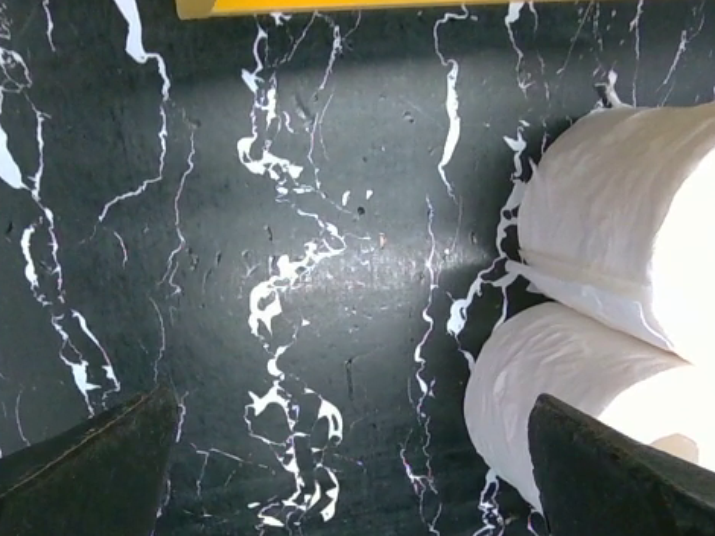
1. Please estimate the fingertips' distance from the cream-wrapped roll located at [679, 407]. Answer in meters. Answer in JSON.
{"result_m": 0.180}
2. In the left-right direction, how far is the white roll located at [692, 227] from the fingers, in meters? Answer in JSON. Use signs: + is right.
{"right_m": 0.130}
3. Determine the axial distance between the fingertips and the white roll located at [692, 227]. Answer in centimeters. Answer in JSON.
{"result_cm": 9.5}
